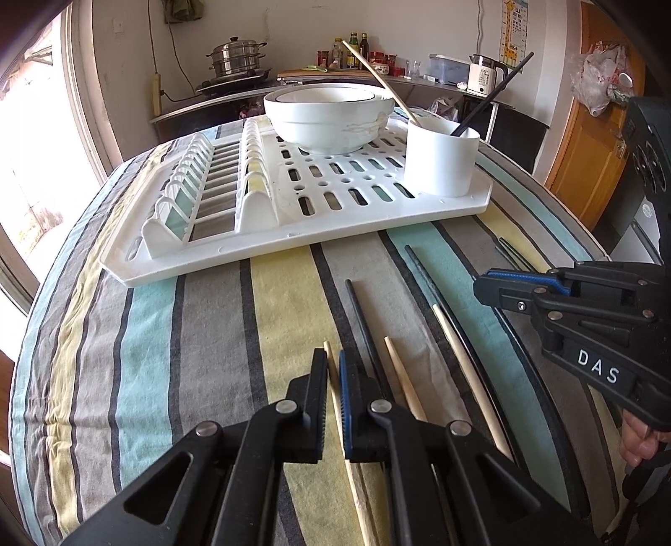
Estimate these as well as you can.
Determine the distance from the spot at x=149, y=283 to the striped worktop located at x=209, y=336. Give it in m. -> roughly 0.081 metres
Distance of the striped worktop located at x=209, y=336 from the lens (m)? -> 0.139 metres from the camera.
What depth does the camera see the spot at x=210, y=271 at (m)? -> I'd say 0.170 metres.
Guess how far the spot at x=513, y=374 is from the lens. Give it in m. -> Close to 0.119 metres.
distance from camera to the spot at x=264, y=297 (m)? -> Close to 0.156 metres.
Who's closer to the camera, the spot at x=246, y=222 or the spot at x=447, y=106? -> The spot at x=246, y=222, it seems.
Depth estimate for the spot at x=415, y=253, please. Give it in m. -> I'd estimate 0.178 metres.
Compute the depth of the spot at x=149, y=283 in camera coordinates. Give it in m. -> Looks like 0.165 metres.
